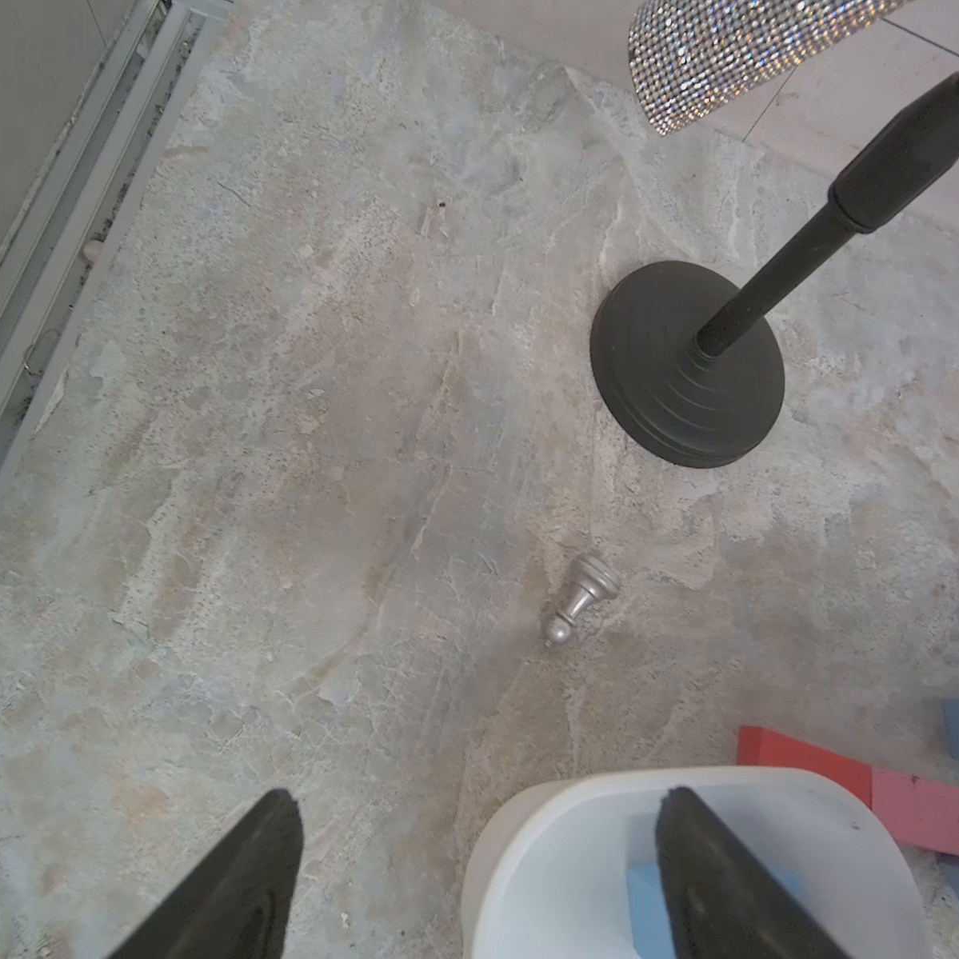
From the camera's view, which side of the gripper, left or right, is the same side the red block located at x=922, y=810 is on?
Right
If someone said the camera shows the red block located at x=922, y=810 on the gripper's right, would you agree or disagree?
Agree
